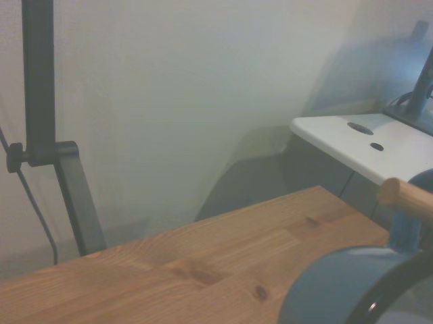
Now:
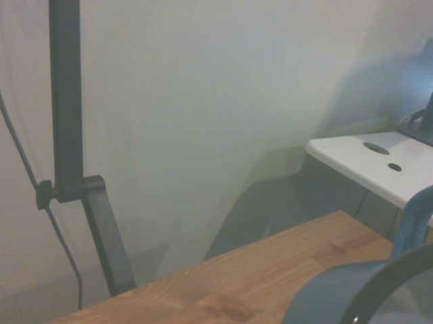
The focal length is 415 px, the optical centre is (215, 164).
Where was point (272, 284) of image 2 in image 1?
[243, 251]
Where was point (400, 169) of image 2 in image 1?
[382, 149]
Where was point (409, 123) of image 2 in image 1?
[396, 106]
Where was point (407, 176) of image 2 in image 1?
[389, 156]
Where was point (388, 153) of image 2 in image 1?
[372, 133]
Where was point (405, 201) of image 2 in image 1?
[384, 178]
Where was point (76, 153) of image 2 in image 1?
[46, 115]
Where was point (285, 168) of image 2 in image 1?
[269, 147]
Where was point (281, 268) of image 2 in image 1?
[254, 236]
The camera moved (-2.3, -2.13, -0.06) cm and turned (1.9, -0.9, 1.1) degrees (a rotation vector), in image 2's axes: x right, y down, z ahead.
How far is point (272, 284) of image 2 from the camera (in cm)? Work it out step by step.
In image 1: (243, 251)
Lens distortion: small
Without the rotation = (243, 251) rotated by (-1.9, 0.9, -1.1) degrees = (252, 265)
Parallax in x = 252 - 272 = -20 px
Pixels from centre = 252 - 215 = 37 px
Depth = (focal length · move right - pixels from centre · move ahead) / parallax = (415 · (-2.3) - 37 · (-0.06)) / (-20) = (-954.5 - (-2.22)) / (-20) = -952.28 / (-20) = 47.6 cm
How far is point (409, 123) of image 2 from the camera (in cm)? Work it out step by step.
In image 1: (396, 106)
Lens distortion: small
Without the rotation = (396, 106) rotated by (-1.9, 0.9, -1.1) degrees = (402, 116)
Parallax in x = 402 - 409 = -7 px, too small to triangulate
Depth by eye ≈ 139.6 cm
